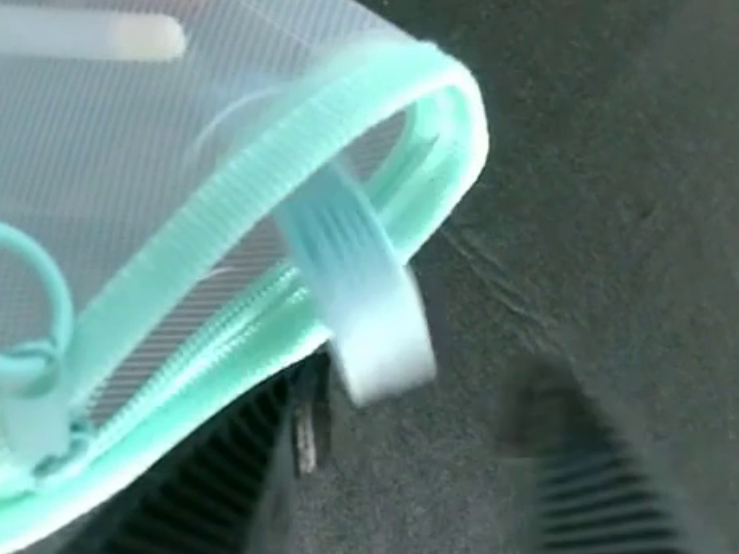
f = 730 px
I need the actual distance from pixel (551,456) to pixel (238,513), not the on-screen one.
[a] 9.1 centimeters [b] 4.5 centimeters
b
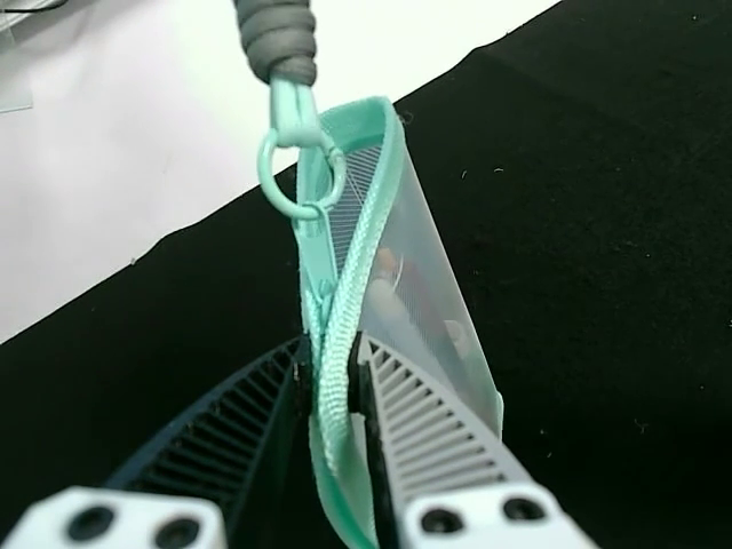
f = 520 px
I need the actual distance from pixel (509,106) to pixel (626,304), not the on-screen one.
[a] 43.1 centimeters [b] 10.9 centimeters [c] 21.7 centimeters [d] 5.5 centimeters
c
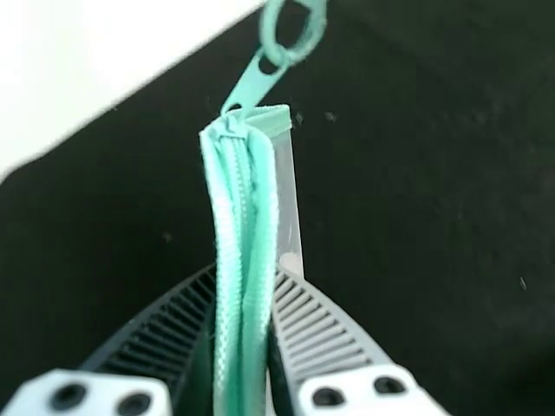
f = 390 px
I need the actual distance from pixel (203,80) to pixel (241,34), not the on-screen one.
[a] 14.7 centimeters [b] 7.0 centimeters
b
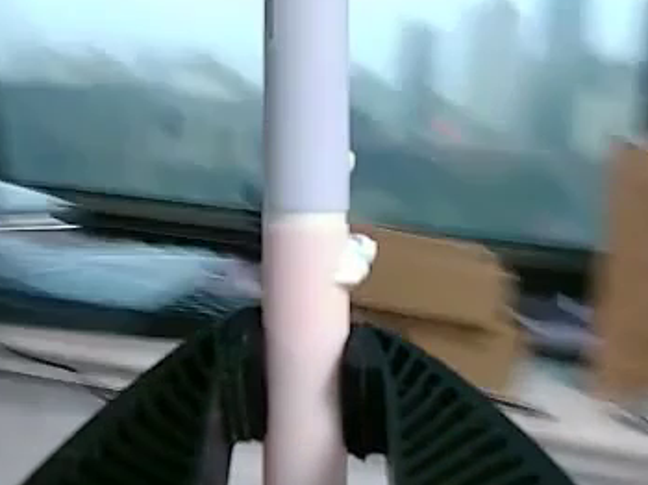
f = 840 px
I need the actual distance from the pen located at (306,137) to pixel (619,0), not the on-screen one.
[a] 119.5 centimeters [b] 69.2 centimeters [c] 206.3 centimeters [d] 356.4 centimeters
b
